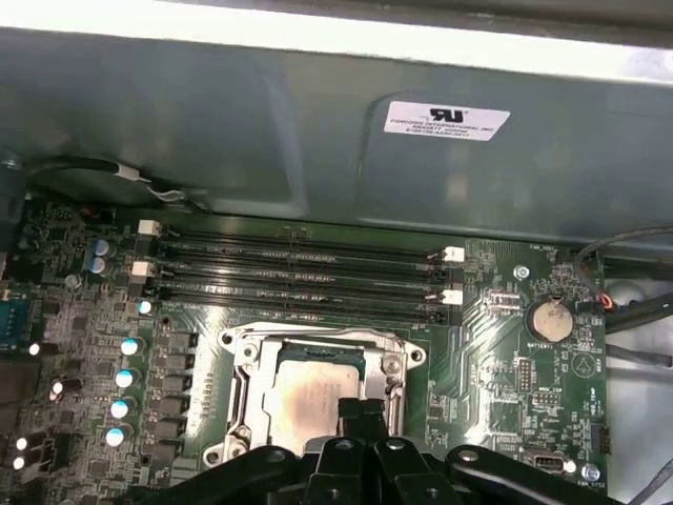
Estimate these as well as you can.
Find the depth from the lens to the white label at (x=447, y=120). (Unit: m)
0.109 m or so.
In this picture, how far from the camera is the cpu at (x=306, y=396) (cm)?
Roughly 19.5 cm.
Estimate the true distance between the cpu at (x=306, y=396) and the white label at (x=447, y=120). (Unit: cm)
13.9 cm or so.
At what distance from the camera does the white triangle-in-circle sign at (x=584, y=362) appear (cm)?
Close to 20.8 cm.
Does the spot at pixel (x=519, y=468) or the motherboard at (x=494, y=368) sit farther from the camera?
The motherboard at (x=494, y=368) is more distant.
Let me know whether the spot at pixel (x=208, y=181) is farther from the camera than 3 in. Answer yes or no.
yes
